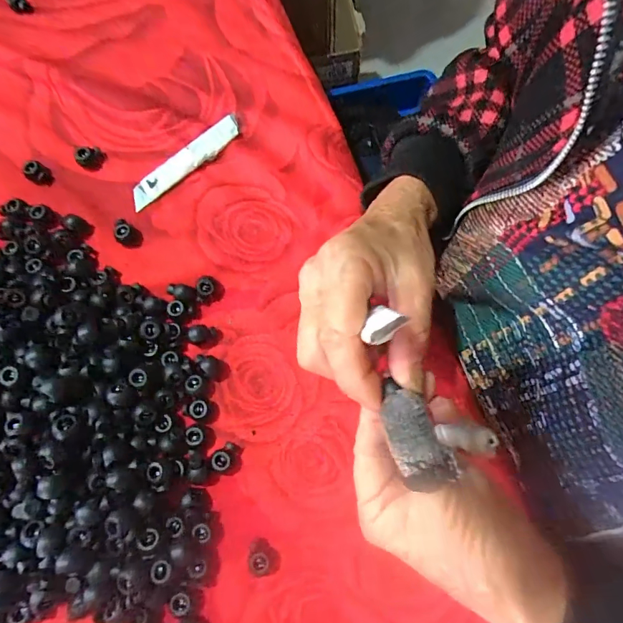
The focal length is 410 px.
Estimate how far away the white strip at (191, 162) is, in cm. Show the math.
Endpoints: (134, 201), (238, 123)
Real size ≈ 10.1 cm
Apparent size = √((238 − 134)² + (201 − 123)²) = 130 px
Distance = focal length × real size / apparent size = 410 × 10.1 / 130 = 31.9 cm
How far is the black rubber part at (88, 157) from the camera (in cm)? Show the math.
Endpoints: (74, 157), (106, 157)
Real size ≈ 2.5 cm
Apparent size = 106 − 74 = 32 px
Distance = focal length × real size / apparent size = 410 × 2.5 / 32 = 32.0 cm
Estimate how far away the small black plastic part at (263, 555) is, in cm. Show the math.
Endpoints: (261, 537), (261, 577)
Real size ≈ 2.4 cm
Apparent size = 577 − 537 = 40 px
Distance = focal length × real size / apparent size = 410 × 2.4 / 40 = 24.6 cm
